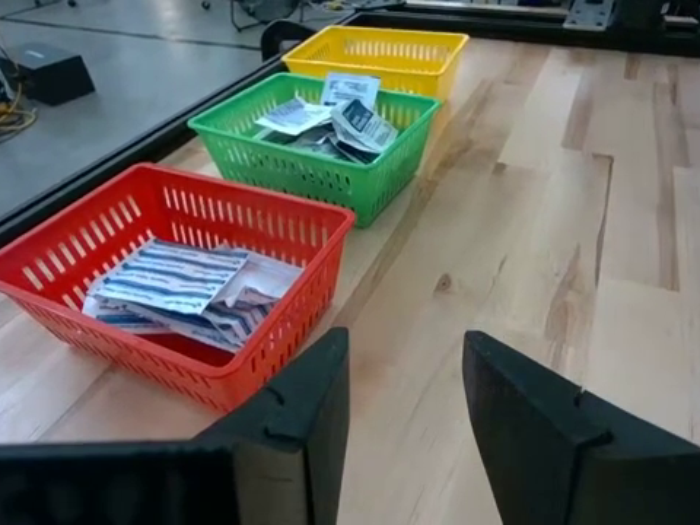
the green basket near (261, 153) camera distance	32.3 cm
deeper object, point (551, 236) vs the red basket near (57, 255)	Point (551, 236)
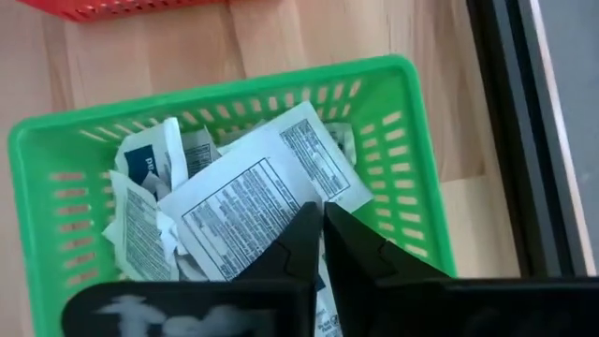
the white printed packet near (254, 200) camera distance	11.4 cm
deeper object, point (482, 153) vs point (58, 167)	Point (482, 153)
